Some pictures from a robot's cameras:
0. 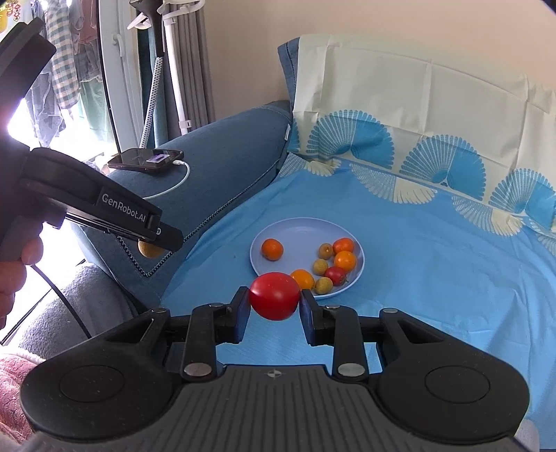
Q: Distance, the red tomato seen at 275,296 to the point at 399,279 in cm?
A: 35.1 cm
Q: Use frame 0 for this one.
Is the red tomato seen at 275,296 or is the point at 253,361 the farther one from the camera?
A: the point at 253,361
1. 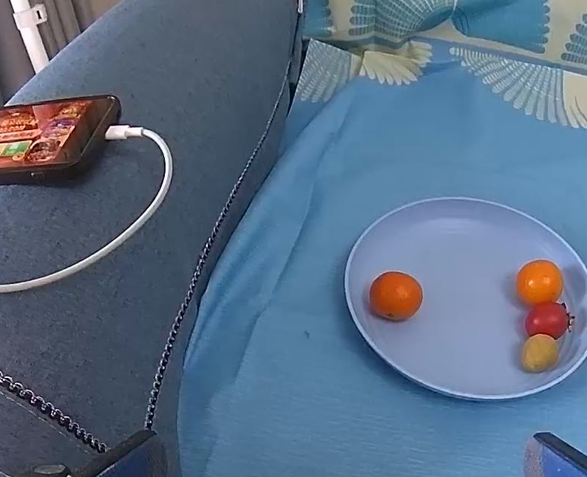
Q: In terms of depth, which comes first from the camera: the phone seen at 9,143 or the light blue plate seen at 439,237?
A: the phone
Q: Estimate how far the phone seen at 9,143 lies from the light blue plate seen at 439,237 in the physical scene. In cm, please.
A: 33.0 cm
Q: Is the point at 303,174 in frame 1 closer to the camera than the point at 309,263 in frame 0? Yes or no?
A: no
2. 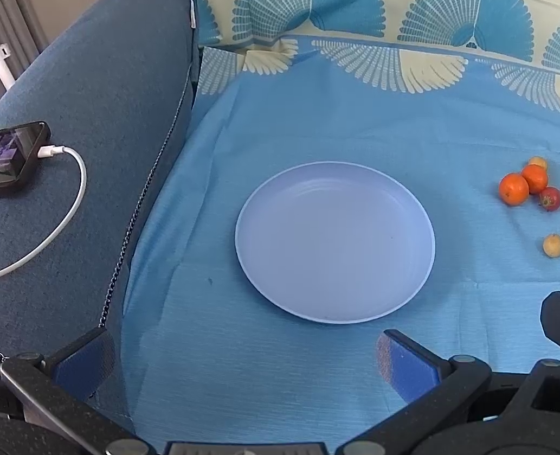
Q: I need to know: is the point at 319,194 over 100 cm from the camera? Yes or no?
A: no
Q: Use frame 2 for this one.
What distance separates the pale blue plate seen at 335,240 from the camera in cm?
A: 39.8 cm
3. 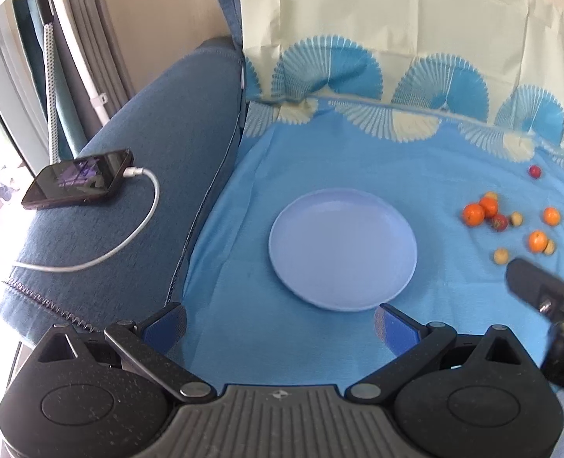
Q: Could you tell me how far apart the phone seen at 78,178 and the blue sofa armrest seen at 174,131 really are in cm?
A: 15.1 cm
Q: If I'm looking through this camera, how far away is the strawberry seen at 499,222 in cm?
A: 37.2 cm
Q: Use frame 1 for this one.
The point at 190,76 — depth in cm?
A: 41.9 cm
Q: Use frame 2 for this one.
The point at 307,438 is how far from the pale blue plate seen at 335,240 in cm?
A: 19.1 cm
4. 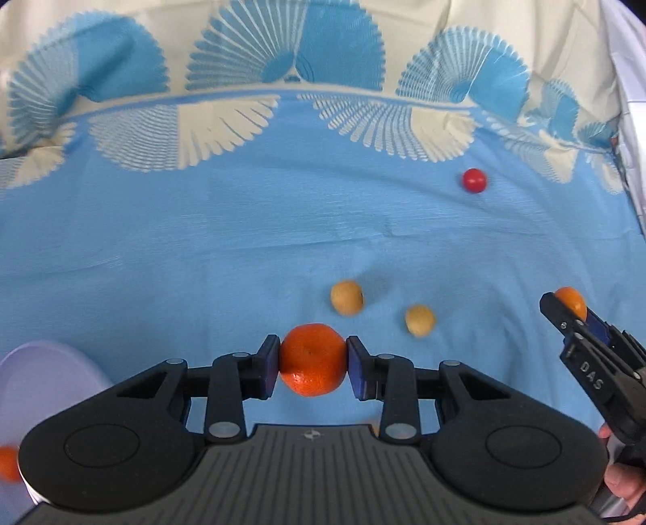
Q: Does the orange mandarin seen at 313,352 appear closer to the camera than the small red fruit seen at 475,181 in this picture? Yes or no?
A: yes
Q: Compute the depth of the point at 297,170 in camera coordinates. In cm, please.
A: 29.2 cm
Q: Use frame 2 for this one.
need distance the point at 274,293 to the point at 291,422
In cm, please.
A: 11.7 cm
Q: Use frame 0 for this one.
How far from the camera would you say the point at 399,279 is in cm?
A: 40.4 cm
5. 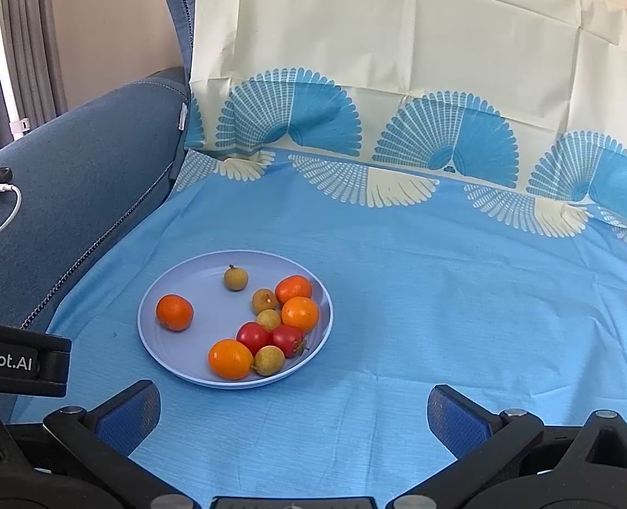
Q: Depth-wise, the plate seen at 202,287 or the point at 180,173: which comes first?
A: the plate seen at 202,287
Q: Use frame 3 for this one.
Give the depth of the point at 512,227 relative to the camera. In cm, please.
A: 38.1 cm
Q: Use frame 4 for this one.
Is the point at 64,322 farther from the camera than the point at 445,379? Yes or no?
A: yes
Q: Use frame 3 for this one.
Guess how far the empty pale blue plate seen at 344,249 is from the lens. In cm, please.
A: 37.7 cm
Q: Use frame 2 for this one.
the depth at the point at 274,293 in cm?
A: 36.1 cm
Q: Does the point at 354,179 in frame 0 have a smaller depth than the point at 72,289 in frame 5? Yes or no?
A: no
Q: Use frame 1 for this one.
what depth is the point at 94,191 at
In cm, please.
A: 30.6 cm
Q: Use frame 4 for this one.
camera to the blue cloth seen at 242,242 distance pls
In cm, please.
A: 25.0 cm
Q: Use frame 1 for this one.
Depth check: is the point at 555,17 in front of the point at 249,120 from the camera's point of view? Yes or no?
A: no
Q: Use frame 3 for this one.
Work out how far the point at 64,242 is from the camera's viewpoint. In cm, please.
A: 22.0 cm
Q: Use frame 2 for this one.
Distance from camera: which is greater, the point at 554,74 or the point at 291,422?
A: the point at 554,74
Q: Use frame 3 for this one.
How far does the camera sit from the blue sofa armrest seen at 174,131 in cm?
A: 36.4 cm
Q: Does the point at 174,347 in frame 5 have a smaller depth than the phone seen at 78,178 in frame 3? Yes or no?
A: no
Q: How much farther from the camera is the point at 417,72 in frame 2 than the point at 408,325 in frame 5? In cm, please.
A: 16.1 cm
